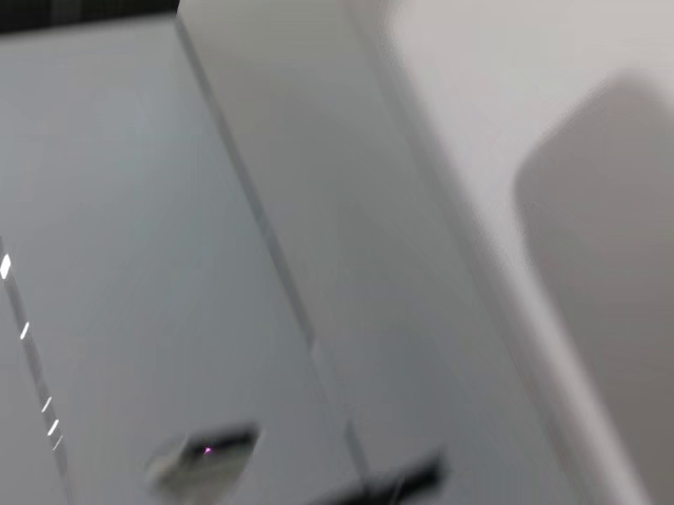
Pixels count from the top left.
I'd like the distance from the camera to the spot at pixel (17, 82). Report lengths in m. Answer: 0.762 metres.
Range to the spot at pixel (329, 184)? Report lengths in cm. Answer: 79.8 centimetres.
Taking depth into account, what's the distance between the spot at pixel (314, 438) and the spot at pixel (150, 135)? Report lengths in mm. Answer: 407 millimetres.
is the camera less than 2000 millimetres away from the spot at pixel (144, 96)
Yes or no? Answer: Yes.
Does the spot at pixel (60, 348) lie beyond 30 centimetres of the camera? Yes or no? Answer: Yes.
